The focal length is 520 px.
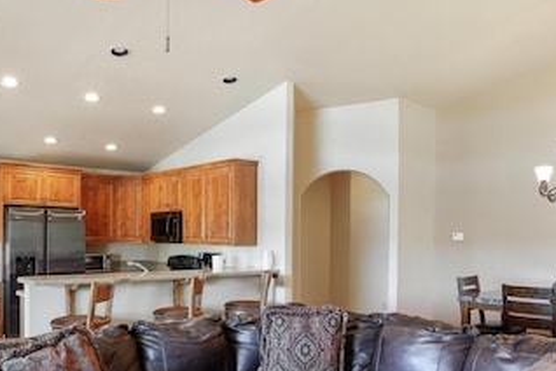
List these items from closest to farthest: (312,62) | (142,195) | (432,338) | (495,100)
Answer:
(432,338)
(312,62)
(495,100)
(142,195)

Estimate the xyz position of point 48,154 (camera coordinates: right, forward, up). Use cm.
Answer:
(-301, 709, 37)

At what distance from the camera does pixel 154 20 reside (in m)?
4.41

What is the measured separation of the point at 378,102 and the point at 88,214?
14.2 ft

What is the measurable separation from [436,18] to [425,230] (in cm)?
274

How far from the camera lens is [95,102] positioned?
18.7ft

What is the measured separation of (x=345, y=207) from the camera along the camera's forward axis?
809cm

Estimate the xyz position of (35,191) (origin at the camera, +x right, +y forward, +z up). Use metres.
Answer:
(-3.04, 6.75, -0.10)

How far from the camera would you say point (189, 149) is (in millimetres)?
7219

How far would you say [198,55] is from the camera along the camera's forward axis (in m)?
5.01

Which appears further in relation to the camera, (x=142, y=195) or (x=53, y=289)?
(x=142, y=195)

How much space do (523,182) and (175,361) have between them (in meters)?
4.65

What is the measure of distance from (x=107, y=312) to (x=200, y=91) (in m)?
2.53

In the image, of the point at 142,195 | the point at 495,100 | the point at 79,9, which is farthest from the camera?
the point at 142,195

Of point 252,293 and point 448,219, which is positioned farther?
point 448,219

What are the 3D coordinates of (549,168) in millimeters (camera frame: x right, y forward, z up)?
(2448, 4677, 138)

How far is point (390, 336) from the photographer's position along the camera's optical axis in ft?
10.8

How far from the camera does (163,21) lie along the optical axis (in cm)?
446

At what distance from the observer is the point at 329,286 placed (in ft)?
26.3

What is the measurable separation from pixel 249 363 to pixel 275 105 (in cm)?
325

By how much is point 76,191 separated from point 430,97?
15.5 ft

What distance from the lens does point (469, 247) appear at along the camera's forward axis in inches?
250

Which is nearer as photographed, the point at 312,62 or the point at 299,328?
the point at 299,328
